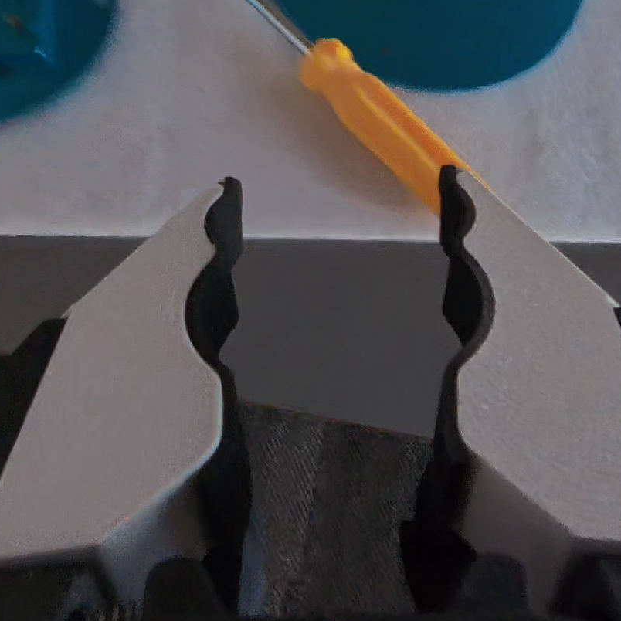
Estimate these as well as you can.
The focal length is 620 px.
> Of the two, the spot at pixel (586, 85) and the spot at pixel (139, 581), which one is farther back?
spot at pixel (586, 85)
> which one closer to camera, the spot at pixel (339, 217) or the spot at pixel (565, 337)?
spot at pixel (565, 337)
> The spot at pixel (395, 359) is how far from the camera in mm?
182
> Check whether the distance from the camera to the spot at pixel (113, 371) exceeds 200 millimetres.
no
